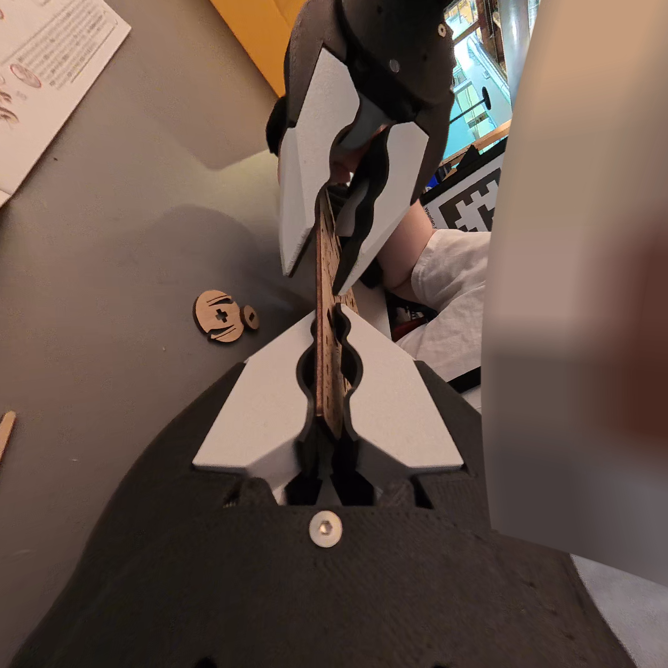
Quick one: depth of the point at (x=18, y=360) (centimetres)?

8.9 centimetres.

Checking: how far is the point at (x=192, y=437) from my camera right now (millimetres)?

71 millimetres.

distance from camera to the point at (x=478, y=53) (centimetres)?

496.6 centimetres.

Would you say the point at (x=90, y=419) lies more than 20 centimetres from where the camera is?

No.

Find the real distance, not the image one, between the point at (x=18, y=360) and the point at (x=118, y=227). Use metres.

0.070 metres.

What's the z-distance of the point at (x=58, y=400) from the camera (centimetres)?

9.4 centimetres.

